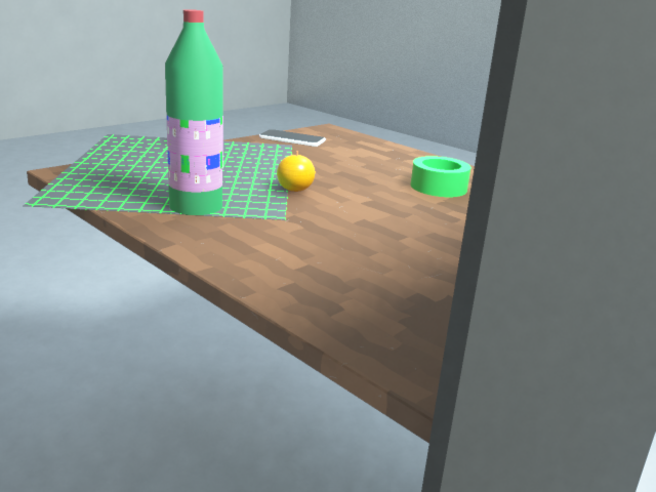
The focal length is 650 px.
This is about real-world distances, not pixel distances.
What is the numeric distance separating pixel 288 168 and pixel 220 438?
2.822 ft

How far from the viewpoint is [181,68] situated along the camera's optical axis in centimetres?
96.1

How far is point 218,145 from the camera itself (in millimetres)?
1034

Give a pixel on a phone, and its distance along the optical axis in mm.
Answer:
(292, 137), 1532 mm

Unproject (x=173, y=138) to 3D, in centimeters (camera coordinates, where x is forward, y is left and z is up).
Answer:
(101.1, 24.1, 16.7)

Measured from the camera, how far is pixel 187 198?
104.1cm

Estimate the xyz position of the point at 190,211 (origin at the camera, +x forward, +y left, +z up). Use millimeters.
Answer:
(1050, 223, 56)

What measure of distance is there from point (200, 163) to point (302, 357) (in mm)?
421

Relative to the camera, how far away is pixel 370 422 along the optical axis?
1.79 meters

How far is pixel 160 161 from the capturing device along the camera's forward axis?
1.31 metres

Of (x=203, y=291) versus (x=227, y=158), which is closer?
(x=203, y=291)

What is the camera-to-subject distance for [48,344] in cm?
203.4

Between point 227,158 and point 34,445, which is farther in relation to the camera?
point 34,445

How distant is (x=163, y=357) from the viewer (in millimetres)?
2015

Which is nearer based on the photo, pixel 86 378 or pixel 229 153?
pixel 229 153

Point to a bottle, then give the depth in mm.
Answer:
[194, 120], 991 mm

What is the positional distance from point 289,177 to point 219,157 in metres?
0.16

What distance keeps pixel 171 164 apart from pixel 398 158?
0.59 m

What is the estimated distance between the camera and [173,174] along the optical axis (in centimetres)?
103.6
